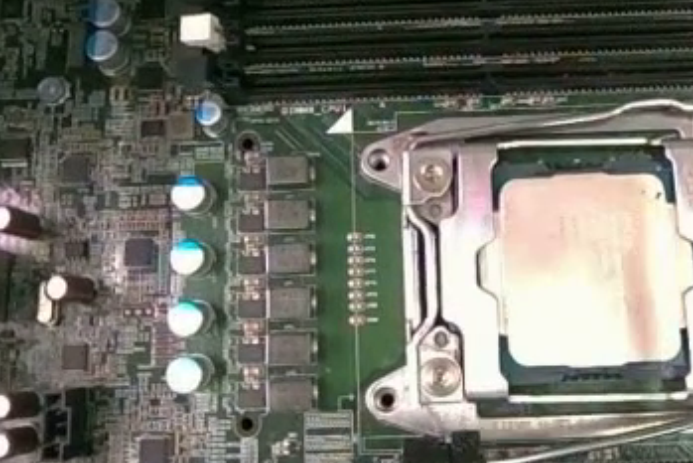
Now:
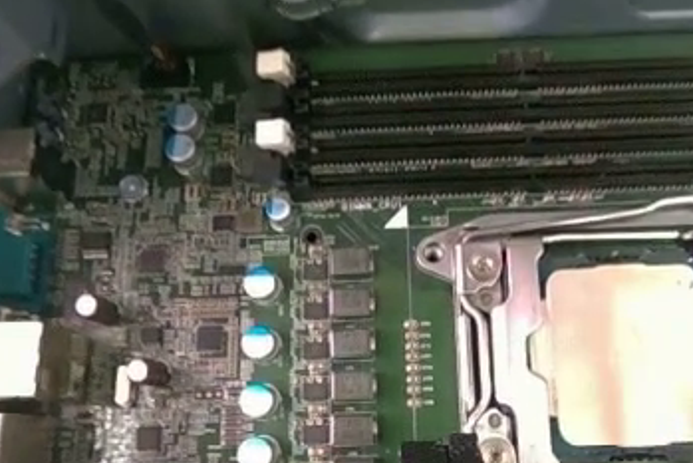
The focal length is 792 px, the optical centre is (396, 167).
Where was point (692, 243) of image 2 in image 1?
[660, 150]
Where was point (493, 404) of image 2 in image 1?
[440, 322]
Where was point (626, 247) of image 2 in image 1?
[589, 154]
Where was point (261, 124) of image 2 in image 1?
[186, 19]
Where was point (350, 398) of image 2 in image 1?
[288, 315]
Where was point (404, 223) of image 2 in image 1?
[348, 128]
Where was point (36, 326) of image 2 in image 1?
out of view
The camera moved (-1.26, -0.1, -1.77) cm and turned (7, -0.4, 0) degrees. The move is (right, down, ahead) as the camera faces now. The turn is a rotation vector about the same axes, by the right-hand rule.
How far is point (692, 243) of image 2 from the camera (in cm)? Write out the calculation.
Same point in image 1: (660, 150)
Lens distortion: small
With the camera's turn undone = (660, 150) rotated by (-7, 0.4, 0) degrees = (667, 247)
Parallax in x = 667 - 692 = -25 px
Pixels from centre = 667 - 396 = 271 px
Depth = (focal length * move right - pixels from centre * move ahead) / parallax = (792 * (-1.26) - 271 * (-1.77)) / (-25) = (-997.92 - (-479.67)) / (-25) = -518.25 / (-25) = 20.7 cm
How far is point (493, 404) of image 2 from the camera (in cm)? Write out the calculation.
Same point in image 1: (440, 322)
Lens distortion: small
With the camera's turn undone = (440, 322) rotated by (-7, 0.4, 0) degrees = (447, 426)
Parallax in x = 447 - 493 = -46 px
Pixels from centre = 447 - 396 = 51 px
Depth = (focal length * move right - pixels from centre * move ahead) / parallax = (792 * (-1.26) - 51 * (-1.77)) / (-46) = (-997.92 - (-90.27)) / (-46) = -907.65 / (-46) = 19.7 cm
